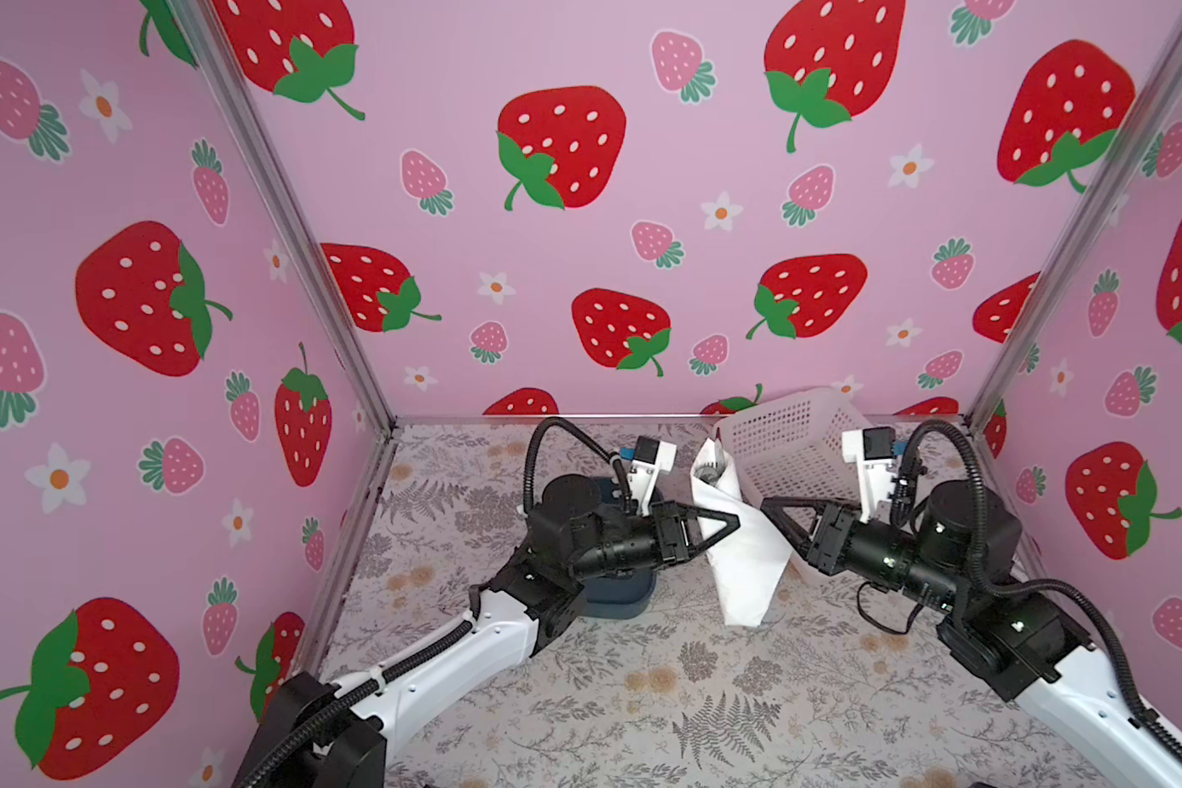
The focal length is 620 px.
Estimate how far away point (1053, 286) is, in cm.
102.1
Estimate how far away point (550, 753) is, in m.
0.841
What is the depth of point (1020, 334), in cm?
110.7
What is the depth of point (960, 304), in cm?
108.8
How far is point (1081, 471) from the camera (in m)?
0.979
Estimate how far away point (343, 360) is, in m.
1.126
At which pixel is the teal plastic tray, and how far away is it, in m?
(621, 595), 0.921 m
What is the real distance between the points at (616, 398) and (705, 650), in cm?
54.5
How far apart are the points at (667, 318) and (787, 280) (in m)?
0.216
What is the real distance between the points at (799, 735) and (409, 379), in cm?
93.4
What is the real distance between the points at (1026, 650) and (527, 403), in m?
0.986
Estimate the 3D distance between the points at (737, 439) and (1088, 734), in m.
0.734
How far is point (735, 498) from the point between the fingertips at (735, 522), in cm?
2.8
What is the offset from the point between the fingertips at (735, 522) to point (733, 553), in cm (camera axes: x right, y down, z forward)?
-0.3, 3.5, -1.0
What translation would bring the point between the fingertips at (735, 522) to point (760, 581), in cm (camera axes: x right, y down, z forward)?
2.6, 6.4, -1.8
